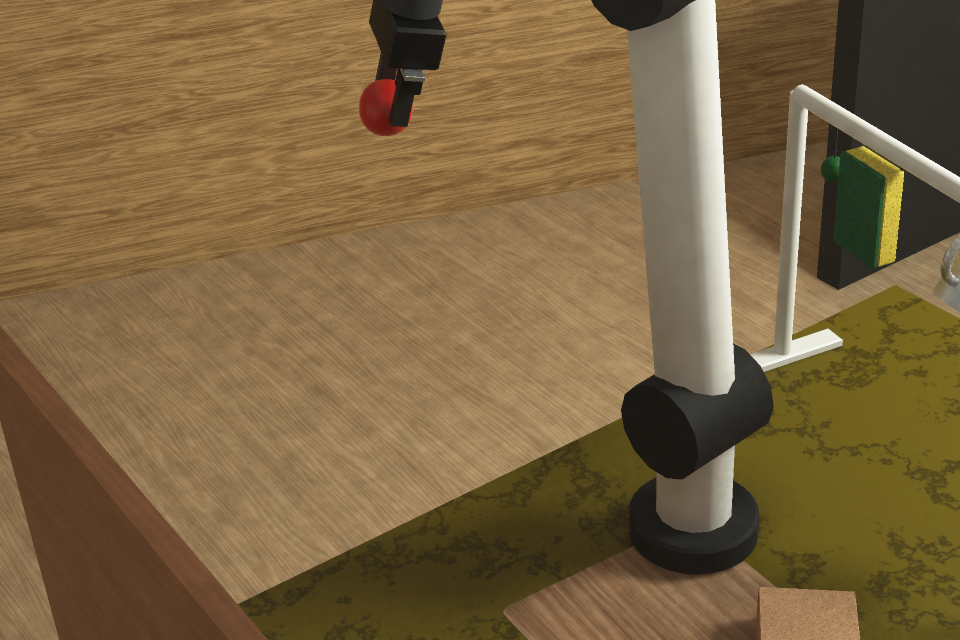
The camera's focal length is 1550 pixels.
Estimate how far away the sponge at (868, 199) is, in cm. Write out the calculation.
Physical size ≈ 11.7 cm
Edges: (862, 261), (873, 152)
Size in the image = sqrt((873 - 862)^2 + (261 - 152)^2) = 110 px
Depth = focal length * physical size / size in the image = 1550 * 11.7 / 110 = 164.9 cm
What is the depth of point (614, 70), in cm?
376.3
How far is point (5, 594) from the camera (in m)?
2.738
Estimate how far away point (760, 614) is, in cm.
148.0
